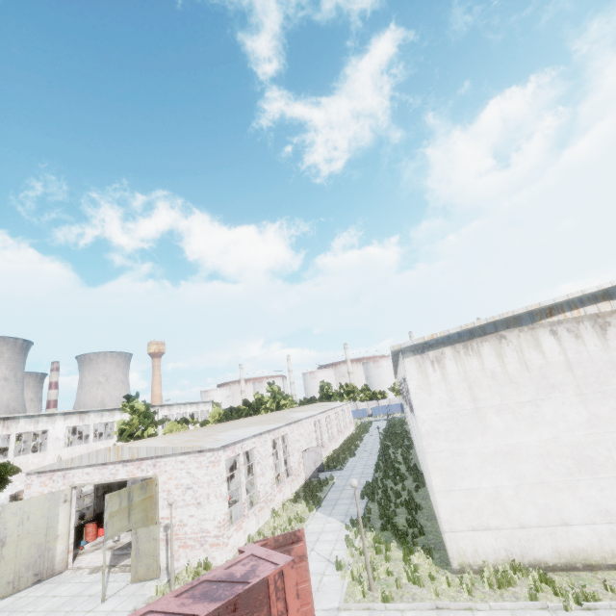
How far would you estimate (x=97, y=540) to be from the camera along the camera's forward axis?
19625mm

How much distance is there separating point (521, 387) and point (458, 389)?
2161mm

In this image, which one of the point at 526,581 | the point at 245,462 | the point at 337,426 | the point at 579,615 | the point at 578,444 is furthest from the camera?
the point at 337,426

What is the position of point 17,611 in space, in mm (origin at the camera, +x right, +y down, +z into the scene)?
(-12123, 12686, 12867)

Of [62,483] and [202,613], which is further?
[62,483]

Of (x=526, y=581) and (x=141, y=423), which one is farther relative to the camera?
(x=141, y=423)

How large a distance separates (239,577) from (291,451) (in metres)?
19.2

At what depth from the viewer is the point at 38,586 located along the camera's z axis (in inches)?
584

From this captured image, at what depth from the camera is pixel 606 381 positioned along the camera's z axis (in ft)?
35.8

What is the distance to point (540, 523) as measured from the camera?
1047 centimetres

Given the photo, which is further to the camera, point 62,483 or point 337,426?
point 337,426

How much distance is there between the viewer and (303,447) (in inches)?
1107

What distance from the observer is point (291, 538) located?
859 cm

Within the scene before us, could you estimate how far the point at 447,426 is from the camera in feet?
39.0

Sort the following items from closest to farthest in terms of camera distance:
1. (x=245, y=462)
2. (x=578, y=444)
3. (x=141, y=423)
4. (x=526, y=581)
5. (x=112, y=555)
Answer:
(x=526, y=581), (x=578, y=444), (x=112, y=555), (x=141, y=423), (x=245, y=462)

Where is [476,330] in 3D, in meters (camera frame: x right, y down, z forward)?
(6.80, 0.91, 12.41)

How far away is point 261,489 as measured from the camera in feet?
61.8

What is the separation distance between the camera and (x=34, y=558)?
15125mm

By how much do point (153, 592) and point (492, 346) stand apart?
55.3ft

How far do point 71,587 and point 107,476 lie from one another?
14.7ft

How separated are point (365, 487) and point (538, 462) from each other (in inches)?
507

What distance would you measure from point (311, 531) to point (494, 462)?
33.6 feet

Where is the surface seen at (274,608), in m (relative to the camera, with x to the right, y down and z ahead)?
(-0.69, 6.28, 6.43)
